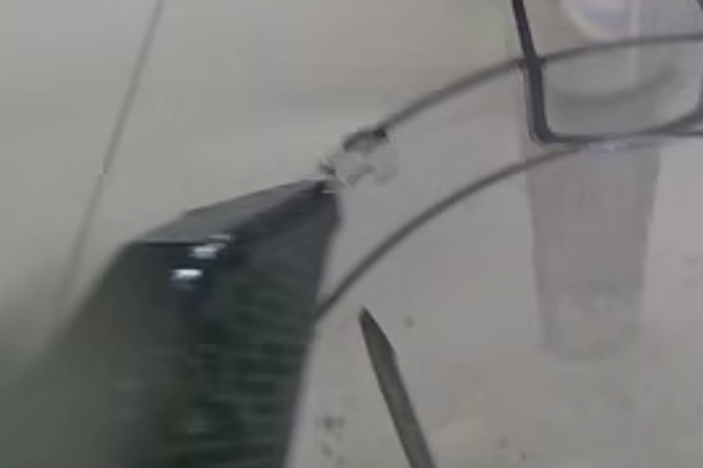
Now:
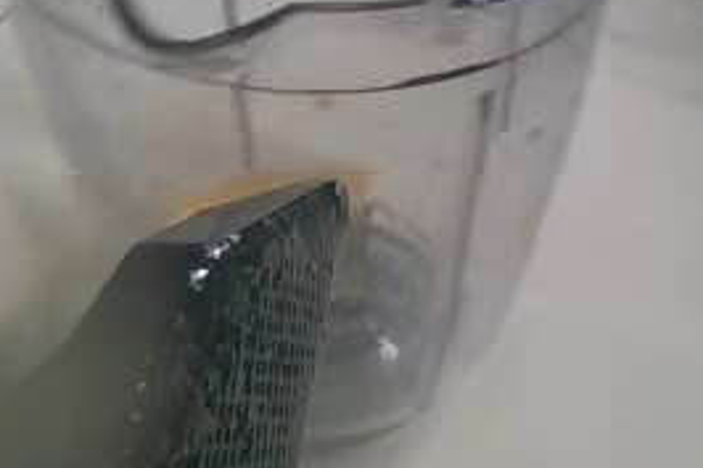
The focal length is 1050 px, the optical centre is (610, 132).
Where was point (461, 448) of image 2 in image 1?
out of view
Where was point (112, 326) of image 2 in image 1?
on the gripper
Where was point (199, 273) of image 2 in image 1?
on the gripper
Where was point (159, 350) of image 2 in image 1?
on the gripper
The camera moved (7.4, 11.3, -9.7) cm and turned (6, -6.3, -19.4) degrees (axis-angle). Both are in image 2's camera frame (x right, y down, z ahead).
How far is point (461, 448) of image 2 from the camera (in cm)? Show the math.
Match in image 1: out of view, so can't triangulate
Depth by eye ≈ 30.3 cm
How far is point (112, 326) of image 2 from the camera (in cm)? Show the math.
Match in image 1: it moves with the camera, so can't triangulate
Depth by eye ≈ 6.5 cm
